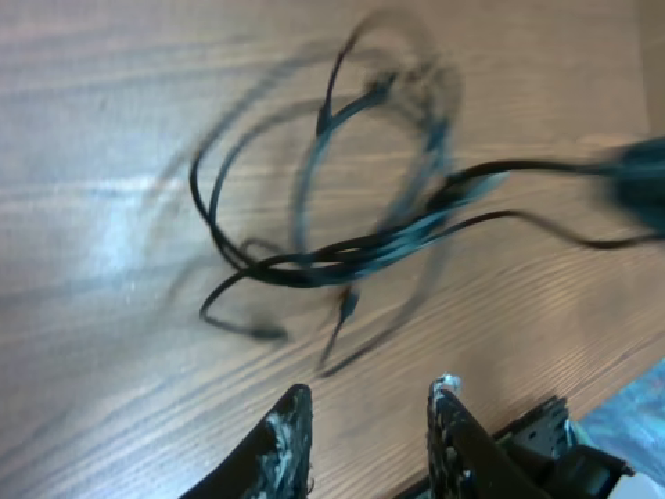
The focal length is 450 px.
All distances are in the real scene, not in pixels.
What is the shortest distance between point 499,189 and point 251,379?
15.45 inches

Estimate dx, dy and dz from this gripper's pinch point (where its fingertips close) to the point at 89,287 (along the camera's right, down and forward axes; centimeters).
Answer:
(-19.1, -0.5, 26.3)

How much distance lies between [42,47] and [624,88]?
847 millimetres

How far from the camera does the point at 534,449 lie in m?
0.553

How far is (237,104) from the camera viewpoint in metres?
0.417

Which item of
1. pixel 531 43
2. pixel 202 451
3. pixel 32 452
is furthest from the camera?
pixel 531 43

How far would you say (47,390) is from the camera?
344mm

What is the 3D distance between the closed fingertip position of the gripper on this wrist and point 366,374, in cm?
39.1

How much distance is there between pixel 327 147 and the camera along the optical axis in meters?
0.459

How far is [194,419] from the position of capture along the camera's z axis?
391 mm

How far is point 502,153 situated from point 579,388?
385mm

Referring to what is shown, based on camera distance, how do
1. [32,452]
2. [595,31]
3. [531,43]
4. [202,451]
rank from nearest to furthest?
[32,452]
[202,451]
[531,43]
[595,31]

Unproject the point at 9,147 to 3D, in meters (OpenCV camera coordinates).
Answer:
(-0.226, -0.072, 0.338)

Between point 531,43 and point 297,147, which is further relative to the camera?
point 531,43

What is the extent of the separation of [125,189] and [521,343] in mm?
508

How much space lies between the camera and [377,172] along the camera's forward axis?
1.600 ft

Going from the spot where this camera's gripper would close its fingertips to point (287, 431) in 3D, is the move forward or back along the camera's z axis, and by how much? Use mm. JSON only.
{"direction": "back", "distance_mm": 22}

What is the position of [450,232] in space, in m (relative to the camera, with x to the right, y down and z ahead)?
(0.145, -0.021, 0.538)

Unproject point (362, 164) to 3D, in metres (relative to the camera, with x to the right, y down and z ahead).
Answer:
(0.033, -0.091, 0.479)

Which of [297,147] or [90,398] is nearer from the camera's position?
[90,398]

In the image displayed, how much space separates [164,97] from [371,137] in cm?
20.7

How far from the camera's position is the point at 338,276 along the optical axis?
46.2 cm

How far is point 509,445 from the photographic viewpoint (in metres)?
0.536

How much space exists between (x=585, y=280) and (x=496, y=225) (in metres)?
0.221

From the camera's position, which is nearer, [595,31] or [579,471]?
[579,471]

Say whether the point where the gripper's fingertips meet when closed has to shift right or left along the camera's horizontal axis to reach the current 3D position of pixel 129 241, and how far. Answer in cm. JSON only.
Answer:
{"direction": "left", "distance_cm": 16.8}

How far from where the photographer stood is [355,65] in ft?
1.569
